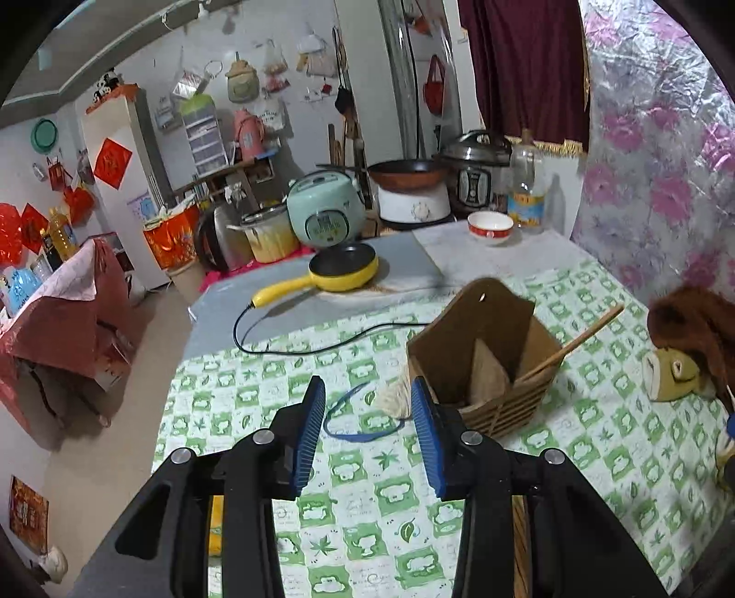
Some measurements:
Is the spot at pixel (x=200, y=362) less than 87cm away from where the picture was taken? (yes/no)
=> Yes.
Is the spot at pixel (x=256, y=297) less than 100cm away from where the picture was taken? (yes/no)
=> Yes.
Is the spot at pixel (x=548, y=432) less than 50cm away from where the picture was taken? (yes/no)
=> Yes.
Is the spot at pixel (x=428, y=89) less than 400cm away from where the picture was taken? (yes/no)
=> Yes.
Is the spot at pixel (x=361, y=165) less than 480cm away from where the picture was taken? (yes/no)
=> Yes.
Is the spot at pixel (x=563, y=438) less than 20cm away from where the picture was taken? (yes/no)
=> No.
